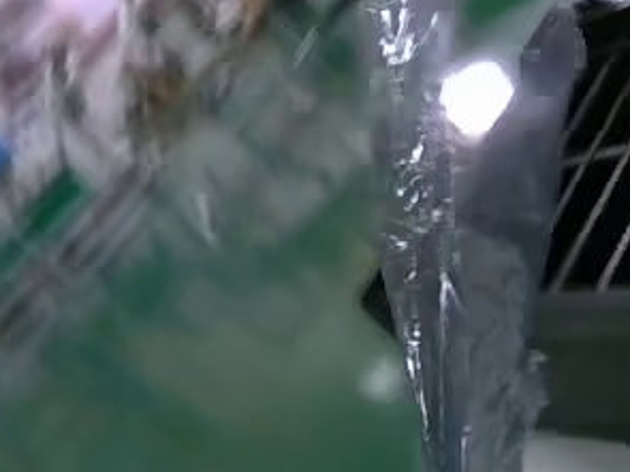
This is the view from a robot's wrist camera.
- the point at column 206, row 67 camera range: 466.7cm.
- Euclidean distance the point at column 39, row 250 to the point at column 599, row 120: 593.9cm.
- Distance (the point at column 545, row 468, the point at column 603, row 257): 17.0cm.
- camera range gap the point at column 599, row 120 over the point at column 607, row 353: 16.5cm.
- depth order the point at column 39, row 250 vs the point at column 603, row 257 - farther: The point at column 39, row 250.
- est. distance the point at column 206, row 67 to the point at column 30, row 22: 222.9cm.
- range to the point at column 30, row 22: 625.8cm.
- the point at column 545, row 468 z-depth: 58.1cm.
